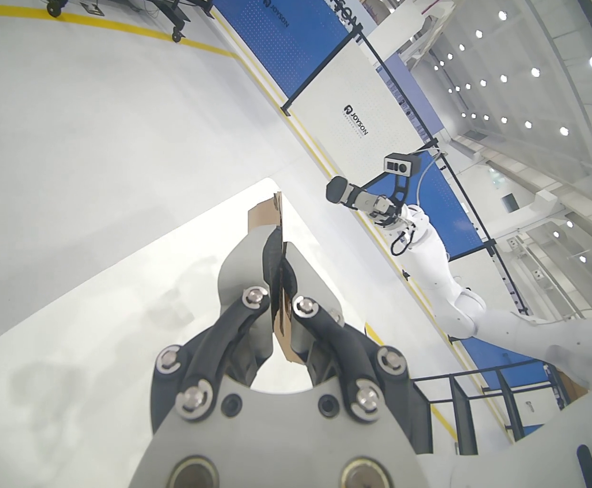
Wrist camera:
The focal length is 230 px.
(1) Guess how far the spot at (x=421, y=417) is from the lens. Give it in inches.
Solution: 72.1
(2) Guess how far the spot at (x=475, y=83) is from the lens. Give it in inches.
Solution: 203.9
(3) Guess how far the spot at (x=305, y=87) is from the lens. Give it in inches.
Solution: 104.3
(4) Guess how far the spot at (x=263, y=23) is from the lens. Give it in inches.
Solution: 97.7
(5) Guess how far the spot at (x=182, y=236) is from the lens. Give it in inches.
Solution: 15.6
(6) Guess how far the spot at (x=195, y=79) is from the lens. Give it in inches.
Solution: 68.7
